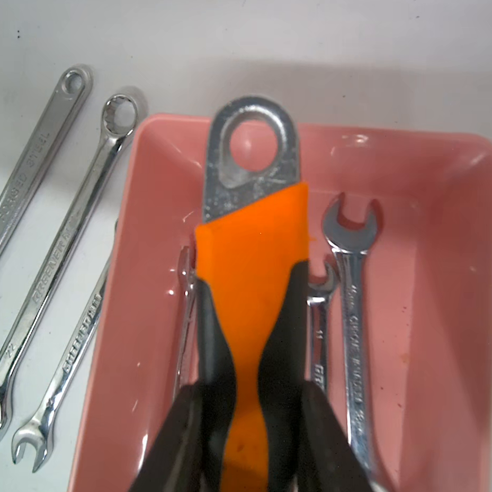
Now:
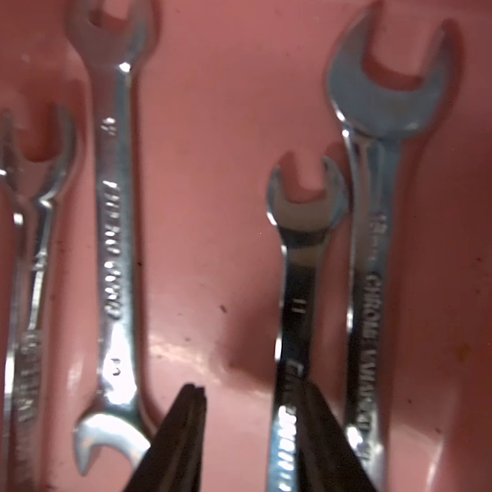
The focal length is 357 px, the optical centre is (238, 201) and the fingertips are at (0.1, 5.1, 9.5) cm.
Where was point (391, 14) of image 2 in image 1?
[348, 197]
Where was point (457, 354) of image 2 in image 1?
[401, 359]
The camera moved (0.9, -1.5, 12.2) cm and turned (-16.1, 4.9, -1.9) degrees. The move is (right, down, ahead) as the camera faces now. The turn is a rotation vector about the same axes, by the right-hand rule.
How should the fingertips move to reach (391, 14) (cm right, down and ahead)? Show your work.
In image 1: (348, 197)
Lens distortion: small, but non-square pixels can throw off triangulation
Depth by eye ~ 9.7 cm
Right of the camera ~ 4.1 cm
Down from the camera ~ -4.8 cm
Offset = (right, down, depth) - fingertips = (4.1, -4.8, 9.7) - (0.1, 5.1, 9.5) = (4.0, -9.9, 0.2) cm
Between the fingers? no
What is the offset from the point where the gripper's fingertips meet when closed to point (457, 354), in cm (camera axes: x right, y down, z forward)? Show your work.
In image 1: (401, 359)
Lens distortion: small
With the camera's turn undone = (401, 359) rotated by (16.1, -4.9, 1.9) degrees = (351, 251)
Parallax in x = 351 - 457 = -106 px
Pixels from centre = 351 - 238 = 113 px
Depth = (focal length * move right - pixels from centre * move ahead) / parallax = (357 * 0.9 - 113 * 12.2) / (-106) = (321.3 - 1378.6) / (-106) = -1057.3 / (-106) = 10.0 cm
Right of the camera ~ 6.1 cm
Down from the camera ~ 4.0 cm
Offset = (right, down, depth) - fingertips = (6.1, 4.0, 10.0) - (0.1, 5.1, 9.5) = (6.0, -1.1, 0.5) cm
Between the fingers? no
